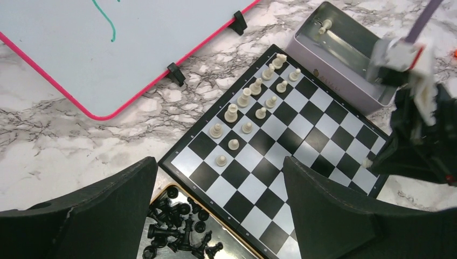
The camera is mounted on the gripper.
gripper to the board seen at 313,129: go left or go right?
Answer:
Right
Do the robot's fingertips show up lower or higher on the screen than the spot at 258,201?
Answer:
Higher
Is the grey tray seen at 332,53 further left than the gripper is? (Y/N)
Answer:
N
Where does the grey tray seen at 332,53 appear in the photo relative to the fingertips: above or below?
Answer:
Above
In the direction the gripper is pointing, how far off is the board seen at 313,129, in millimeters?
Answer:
Around 161 mm
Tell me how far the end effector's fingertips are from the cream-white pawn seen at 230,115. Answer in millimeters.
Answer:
Around 198 mm
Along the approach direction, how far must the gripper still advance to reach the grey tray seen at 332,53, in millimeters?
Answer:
Around 312 mm
